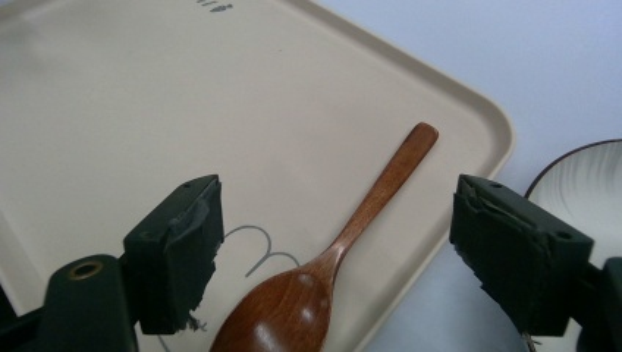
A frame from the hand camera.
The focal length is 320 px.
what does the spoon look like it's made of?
it looks like it's made of polished wood.
distance camera the spot at pixel (62, 24)
(Unit: centimeters) No need to be exact.
27 centimetres
Compute the depth of the spot at pixel (269, 204) in camera coordinates. (Unit: centimeters) No need to be exact.
18 centimetres
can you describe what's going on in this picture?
a shiny brown spoon is lying on a beige tray, between two dark gripper fingers. part of a round pale dish can be seen on the right, and the surface around the tray is a plain light colour.
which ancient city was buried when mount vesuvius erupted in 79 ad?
pompeii was buried in that eruption, along with nearby towns like herculaneum.
Along the viewing direction, how far away is the spot at pixel (206, 134)? (Unit: centimeters) No need to be exact.
21 centimetres
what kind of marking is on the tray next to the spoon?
a curvy grey line drawing
Which is nearer in depth, the spot at pixel (90, 157) or the brown wooden spoon located at (330, 267)?
the brown wooden spoon located at (330, 267)
